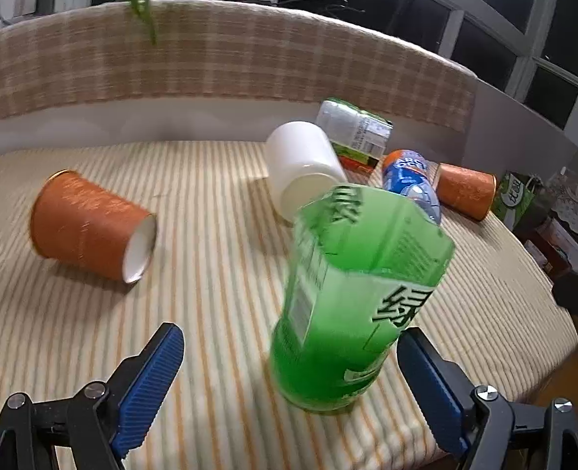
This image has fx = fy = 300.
Depth of the spot at pixel (x=416, y=144) from the viewer? Tell me briefly. -> 539 millimetres from the camera.
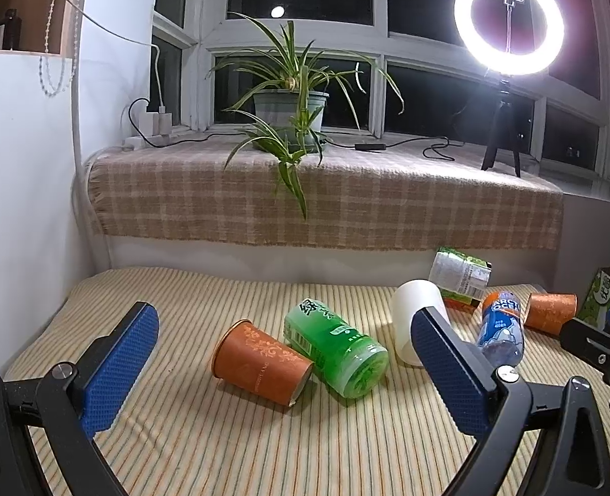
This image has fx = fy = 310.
Depth of the spot at pixel (x=71, y=332) from the viewer? Tell me briefly. -> 327 millimetres from the camera.
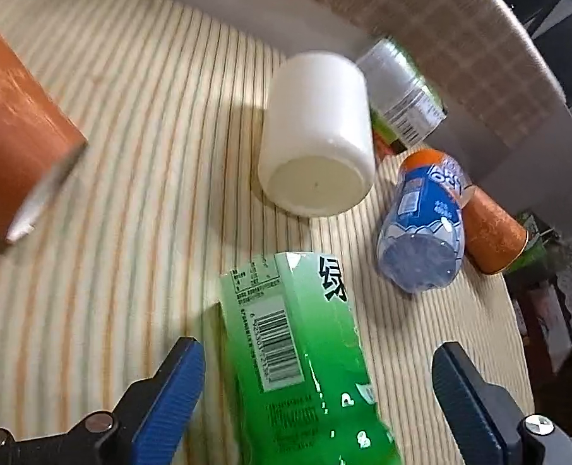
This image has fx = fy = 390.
Depth of the spot at pixel (x=410, y=115) from the viewer? Tell me briefly. -> 332 millimetres from the camera.
